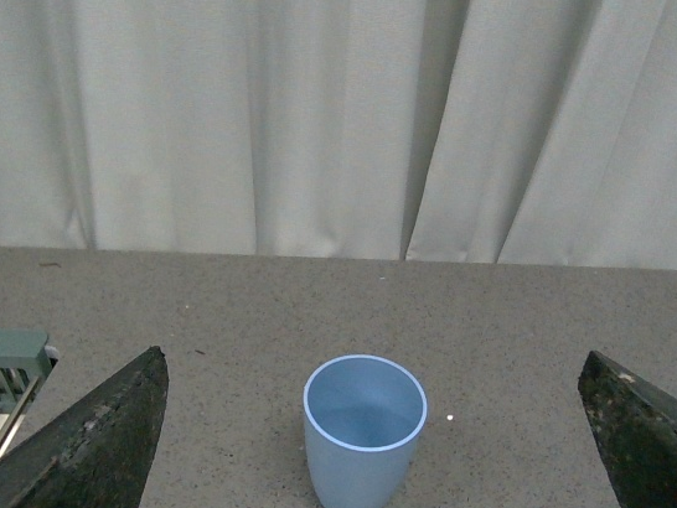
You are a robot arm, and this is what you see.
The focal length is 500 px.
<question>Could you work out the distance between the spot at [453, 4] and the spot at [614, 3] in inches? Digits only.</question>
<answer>6.2</answer>
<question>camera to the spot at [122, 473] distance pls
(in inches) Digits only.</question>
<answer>3.1</answer>
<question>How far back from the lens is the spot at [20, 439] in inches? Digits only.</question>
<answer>15.5</answer>
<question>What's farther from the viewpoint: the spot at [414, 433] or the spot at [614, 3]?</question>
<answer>spot at [614, 3]</answer>
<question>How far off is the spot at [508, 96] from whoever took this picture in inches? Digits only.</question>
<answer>22.4</answer>
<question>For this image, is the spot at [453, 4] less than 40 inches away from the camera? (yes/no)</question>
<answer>yes</answer>
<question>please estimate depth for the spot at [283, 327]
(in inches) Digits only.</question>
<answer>21.0</answer>
